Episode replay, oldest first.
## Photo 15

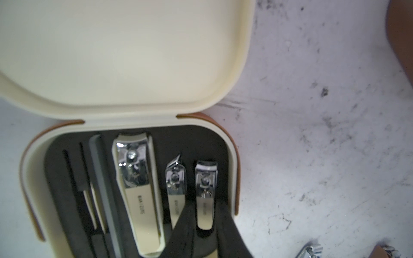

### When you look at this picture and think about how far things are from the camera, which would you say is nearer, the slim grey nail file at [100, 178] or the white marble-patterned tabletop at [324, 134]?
The slim grey nail file

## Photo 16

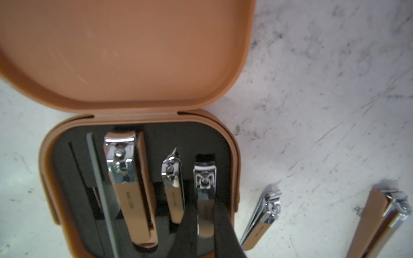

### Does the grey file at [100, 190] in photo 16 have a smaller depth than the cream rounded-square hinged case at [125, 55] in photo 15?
No

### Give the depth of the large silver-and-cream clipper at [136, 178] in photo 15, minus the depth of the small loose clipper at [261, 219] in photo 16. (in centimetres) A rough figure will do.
-3 centimeters

